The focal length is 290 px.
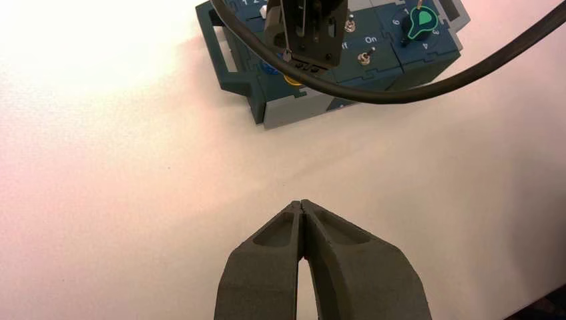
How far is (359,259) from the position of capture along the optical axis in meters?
0.079

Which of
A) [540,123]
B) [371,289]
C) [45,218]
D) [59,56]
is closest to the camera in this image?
[371,289]

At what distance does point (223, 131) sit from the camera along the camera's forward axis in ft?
1.440

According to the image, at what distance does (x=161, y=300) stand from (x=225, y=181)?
17.8cm

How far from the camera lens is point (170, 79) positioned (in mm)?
448

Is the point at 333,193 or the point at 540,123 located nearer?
the point at 333,193

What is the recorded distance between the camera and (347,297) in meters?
0.071

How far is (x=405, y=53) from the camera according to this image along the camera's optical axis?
0.408 meters

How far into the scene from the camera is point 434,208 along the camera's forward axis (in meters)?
0.453

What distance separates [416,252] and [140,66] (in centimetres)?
51.1

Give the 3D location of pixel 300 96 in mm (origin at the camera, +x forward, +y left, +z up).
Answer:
(371, -23, 85)

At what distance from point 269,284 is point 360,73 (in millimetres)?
371

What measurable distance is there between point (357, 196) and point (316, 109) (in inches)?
5.73

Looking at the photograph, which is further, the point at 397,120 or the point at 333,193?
the point at 397,120

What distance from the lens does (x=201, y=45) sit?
46.8cm

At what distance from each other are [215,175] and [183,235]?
9.4cm

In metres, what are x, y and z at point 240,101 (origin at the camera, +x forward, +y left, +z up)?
(0.454, 0.065, 0.095)

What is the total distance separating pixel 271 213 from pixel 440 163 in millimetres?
289

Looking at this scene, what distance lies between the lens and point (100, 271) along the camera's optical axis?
375mm

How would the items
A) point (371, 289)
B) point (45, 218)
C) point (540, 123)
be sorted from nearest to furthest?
point (371, 289), point (45, 218), point (540, 123)

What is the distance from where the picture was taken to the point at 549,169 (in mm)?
497

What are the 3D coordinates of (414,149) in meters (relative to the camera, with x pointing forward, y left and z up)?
(0.472, -0.217, 0.021)

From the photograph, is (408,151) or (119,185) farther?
(408,151)
